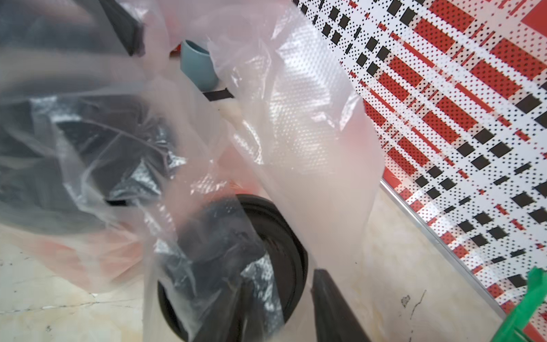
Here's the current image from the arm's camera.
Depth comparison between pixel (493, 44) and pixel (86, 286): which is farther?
pixel (493, 44)
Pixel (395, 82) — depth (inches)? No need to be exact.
18
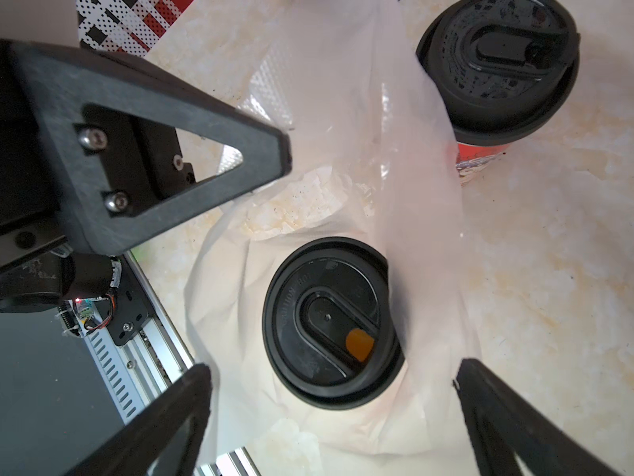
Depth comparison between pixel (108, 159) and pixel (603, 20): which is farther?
pixel (603, 20)
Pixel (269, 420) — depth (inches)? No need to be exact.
13
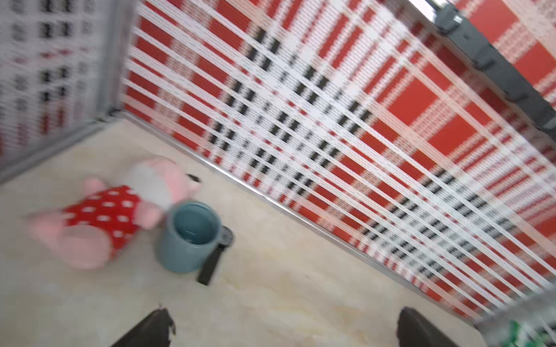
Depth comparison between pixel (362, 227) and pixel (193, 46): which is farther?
pixel (362, 227)
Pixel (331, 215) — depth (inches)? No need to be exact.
26
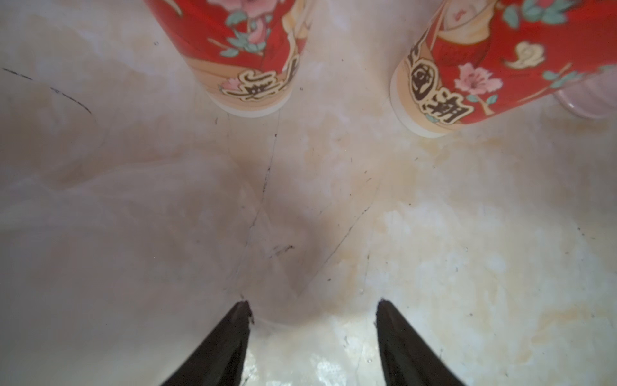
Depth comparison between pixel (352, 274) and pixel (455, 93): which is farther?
pixel (352, 274)
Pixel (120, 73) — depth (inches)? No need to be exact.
5
